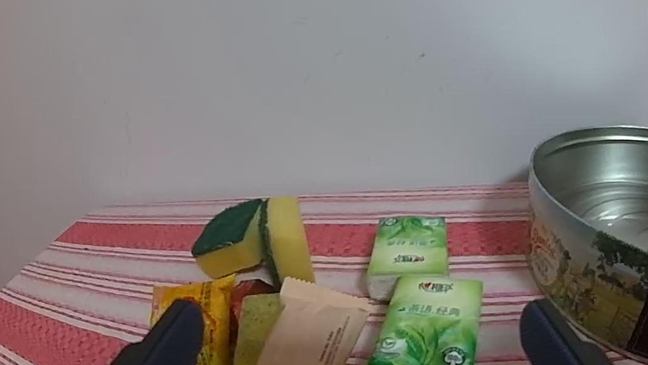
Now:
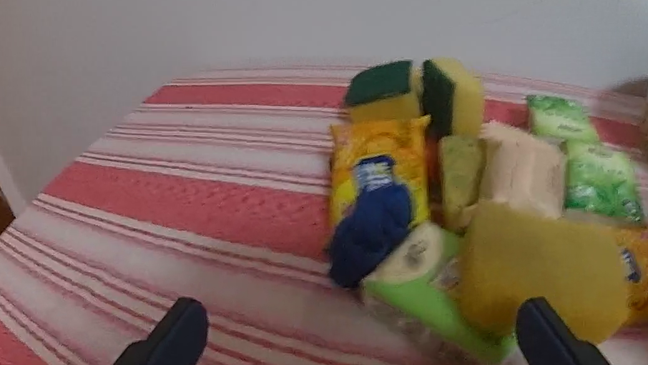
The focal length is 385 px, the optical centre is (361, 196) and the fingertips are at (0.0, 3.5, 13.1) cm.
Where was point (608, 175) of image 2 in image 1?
[435, 317]
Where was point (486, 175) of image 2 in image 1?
[266, 343]
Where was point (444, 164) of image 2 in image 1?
[239, 327]
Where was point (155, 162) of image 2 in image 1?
[48, 306]
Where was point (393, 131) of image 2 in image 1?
[196, 295]
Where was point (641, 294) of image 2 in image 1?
out of view
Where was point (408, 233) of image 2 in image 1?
out of view
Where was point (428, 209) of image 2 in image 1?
out of view
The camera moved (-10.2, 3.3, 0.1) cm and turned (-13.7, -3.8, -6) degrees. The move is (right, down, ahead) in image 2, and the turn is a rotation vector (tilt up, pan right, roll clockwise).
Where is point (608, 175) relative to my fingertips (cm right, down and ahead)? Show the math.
Match in image 1: (435, 317)
Lens distortion: too large to triangulate
Estimated depth ~ 20.0 cm
Right of the camera ~ 15.2 cm
Down from the camera ~ -1.3 cm
Offset = (right, down, depth) - fingertips = (15.2, -1.3, 20.0) - (0.0, 3.5, 13.1) = (15.2, -4.8, 6.9) cm
Would the fingertips close on that exact spot? no
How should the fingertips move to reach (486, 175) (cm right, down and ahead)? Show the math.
Match in image 1: (266, 343)
Lens distortion: significant, but it mostly cancels in the depth
With the camera's turn undone = (266, 343) rotated by (13.7, 3.8, 6) degrees = (288, 235)
Shift in x = 288 - 486 = -198 px
Pixels from centre = 288 - 361 = -73 px
Depth = (focal length * move right - pixels from centre * move ahead) / shift = (385 * (-10.2) - (-73) * 0.1) / (-198) = (-3927 - (-7.3)) / (-198) = -3919.7 / (-198) = 19.8 cm
Right of the camera ~ 6.7 cm
Down from the camera ~ -1.2 cm
Offset = (right, down, depth) - fingertips = (6.7, -1.2, 19.8) - (0.0, 3.5, 13.1) = (6.7, -4.7, 6.7) cm
Would the fingertips close on that exact spot? no
